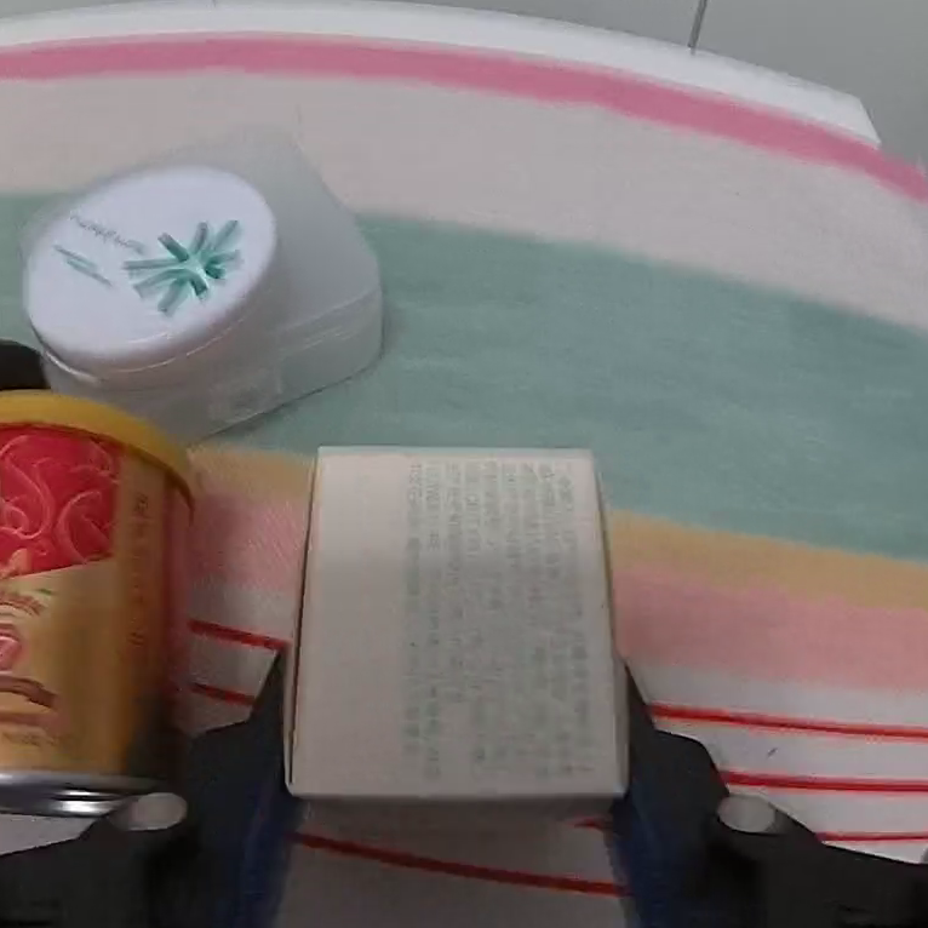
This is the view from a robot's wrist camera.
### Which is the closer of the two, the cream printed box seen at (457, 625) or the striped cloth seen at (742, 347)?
The cream printed box

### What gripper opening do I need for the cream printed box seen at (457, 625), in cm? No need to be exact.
4 cm

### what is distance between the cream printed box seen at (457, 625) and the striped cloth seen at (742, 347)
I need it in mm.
128 mm

